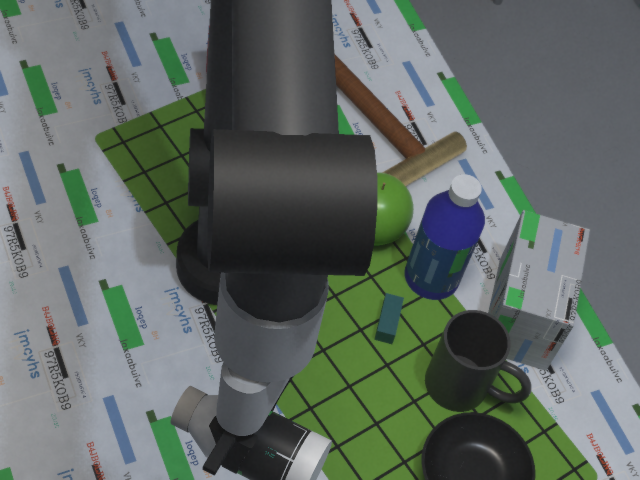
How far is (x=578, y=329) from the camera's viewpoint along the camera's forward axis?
4.169 ft

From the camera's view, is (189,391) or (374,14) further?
(374,14)

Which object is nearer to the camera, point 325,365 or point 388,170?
point 325,365

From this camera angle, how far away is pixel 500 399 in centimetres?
118.5

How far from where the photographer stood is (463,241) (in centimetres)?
117.4

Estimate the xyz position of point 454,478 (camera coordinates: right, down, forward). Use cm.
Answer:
(13.2, 23.3, 115.3)

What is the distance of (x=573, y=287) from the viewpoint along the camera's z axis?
3.875 feet

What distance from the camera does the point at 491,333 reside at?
117.2 centimetres

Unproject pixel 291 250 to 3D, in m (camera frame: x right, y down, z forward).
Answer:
(-0.014, 0.005, 0.582)

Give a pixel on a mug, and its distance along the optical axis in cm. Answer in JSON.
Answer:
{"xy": [476, 349], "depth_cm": 120.8}

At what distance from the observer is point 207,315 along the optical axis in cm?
122.4

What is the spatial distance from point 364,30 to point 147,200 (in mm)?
376

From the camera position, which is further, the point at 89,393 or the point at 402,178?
the point at 402,178

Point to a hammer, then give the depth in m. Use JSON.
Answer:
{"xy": [398, 132], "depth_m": 1.359}

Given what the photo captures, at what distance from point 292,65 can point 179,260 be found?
628mm

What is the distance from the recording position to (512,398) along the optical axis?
1174mm

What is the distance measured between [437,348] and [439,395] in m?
0.055

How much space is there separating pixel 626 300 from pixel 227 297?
1694 millimetres

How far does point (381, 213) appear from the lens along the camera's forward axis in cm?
124.1
